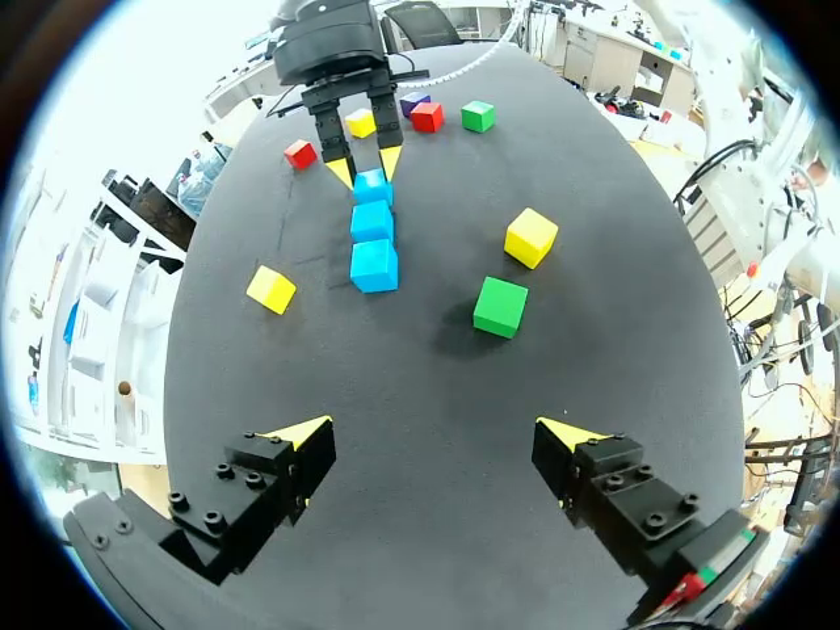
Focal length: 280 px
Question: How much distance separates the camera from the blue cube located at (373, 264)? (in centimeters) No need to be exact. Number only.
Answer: 20

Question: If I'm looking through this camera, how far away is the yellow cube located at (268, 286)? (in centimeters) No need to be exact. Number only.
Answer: 21

